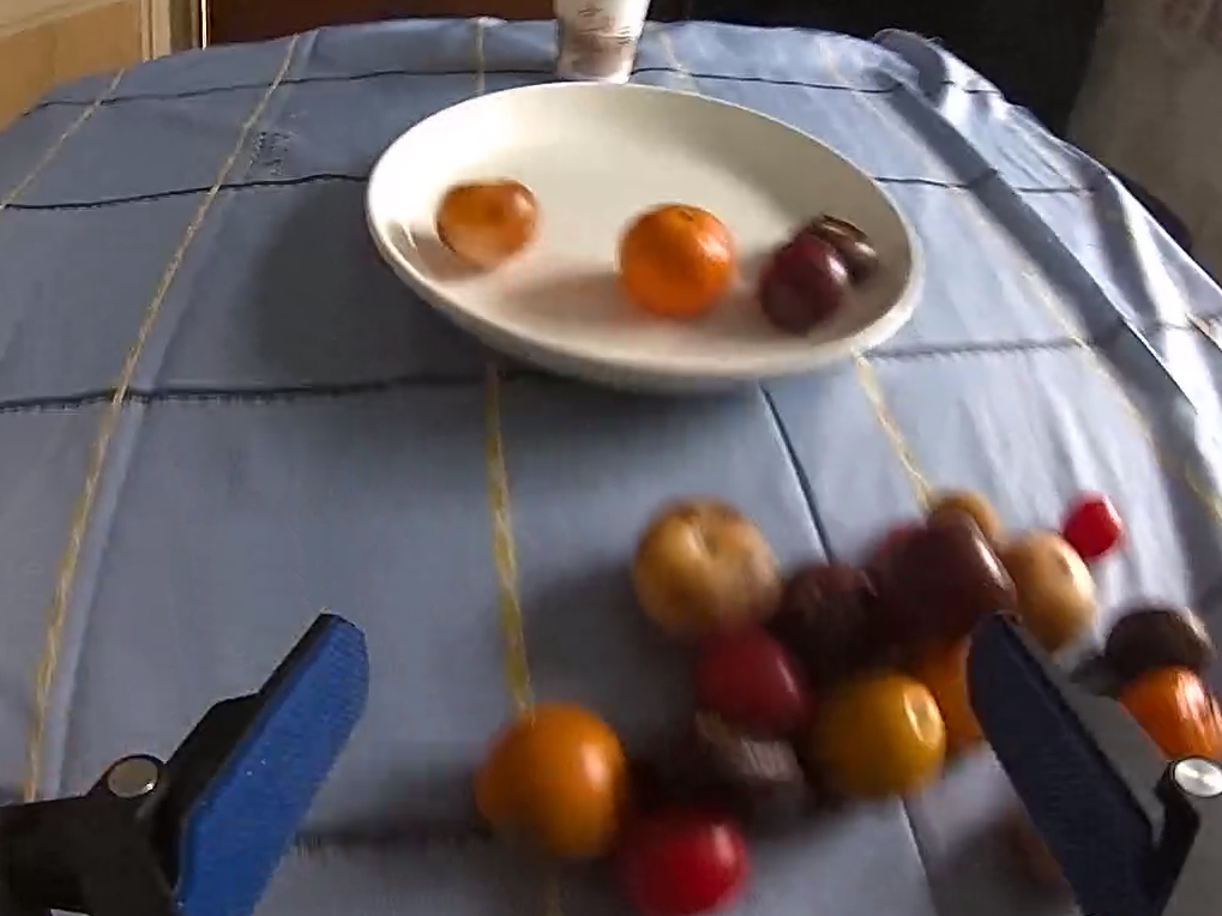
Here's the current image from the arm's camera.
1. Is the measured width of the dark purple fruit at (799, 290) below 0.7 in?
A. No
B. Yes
A.
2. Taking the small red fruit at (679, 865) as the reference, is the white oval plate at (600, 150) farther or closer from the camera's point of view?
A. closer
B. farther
B.
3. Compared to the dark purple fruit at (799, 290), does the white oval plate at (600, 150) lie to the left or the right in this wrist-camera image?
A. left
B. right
A.
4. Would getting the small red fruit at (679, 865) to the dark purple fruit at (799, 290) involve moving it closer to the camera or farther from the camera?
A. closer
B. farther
B.
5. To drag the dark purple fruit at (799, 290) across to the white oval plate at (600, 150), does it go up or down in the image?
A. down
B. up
B.
